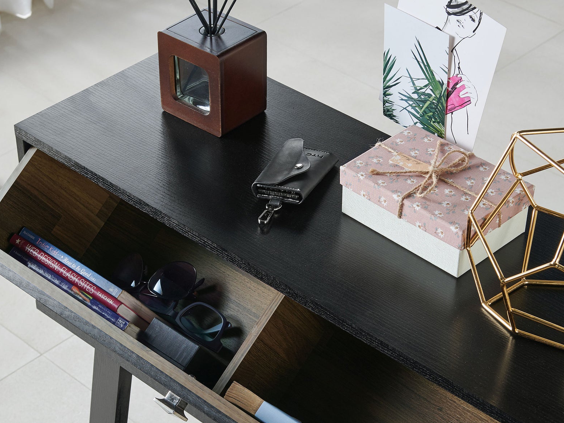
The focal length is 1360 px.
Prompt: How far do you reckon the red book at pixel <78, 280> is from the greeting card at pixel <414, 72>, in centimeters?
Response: Approx. 45.3cm.

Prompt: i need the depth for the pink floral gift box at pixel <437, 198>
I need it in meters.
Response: Approx. 1.353m.

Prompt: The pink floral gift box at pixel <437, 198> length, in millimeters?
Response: Approx. 191mm.

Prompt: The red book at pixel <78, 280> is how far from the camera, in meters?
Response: Approx. 1.565m.

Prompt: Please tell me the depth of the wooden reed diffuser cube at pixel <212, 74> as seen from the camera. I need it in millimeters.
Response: Approx. 1483mm.

